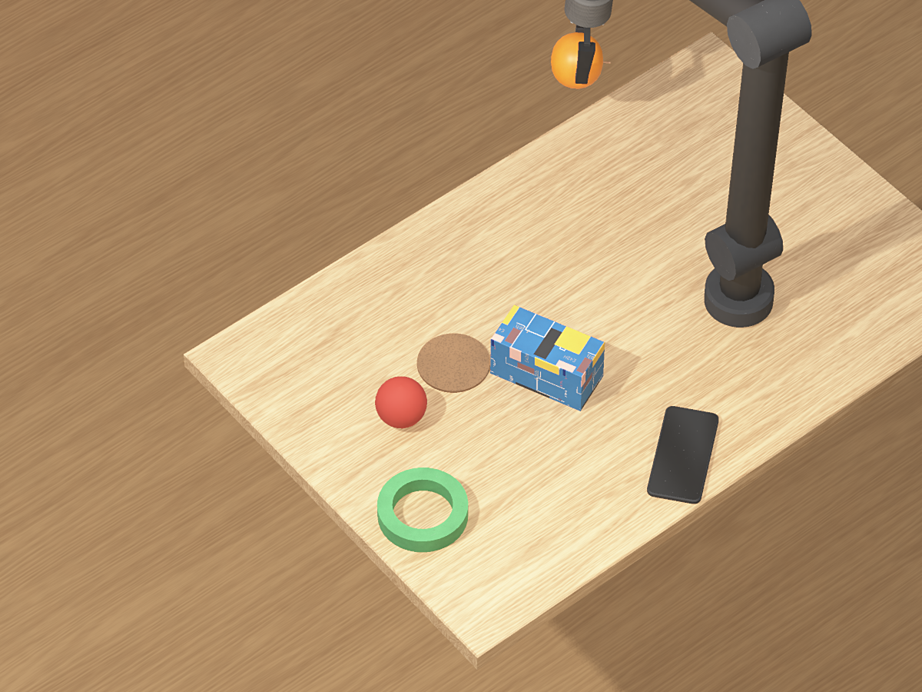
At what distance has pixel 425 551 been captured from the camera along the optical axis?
169.03 inches

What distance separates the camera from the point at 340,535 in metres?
5.406

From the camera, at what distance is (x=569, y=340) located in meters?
4.411

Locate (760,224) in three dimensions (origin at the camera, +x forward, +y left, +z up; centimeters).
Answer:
(438.4, -38.1, 15.4)

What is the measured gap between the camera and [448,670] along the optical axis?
5249 millimetres

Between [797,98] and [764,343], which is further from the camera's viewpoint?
[797,98]

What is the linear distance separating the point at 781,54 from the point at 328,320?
0.760m

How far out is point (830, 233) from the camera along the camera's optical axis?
4617 millimetres

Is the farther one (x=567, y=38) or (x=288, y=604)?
(x=288, y=604)

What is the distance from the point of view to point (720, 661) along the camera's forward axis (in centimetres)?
525.7

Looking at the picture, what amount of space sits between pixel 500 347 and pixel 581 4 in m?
0.472

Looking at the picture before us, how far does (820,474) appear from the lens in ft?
17.970

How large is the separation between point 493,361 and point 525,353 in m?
0.064

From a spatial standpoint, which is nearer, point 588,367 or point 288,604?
point 588,367

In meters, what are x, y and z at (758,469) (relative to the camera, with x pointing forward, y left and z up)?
(4.384, -0.379, -0.157)

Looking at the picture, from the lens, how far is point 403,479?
4.335 metres

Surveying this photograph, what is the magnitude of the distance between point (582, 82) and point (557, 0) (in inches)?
60.85

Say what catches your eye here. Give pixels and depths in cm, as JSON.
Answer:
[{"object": "ball", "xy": [401, 402], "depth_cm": 436.6}, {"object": "phone", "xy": [683, 454], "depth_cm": 437.7}]
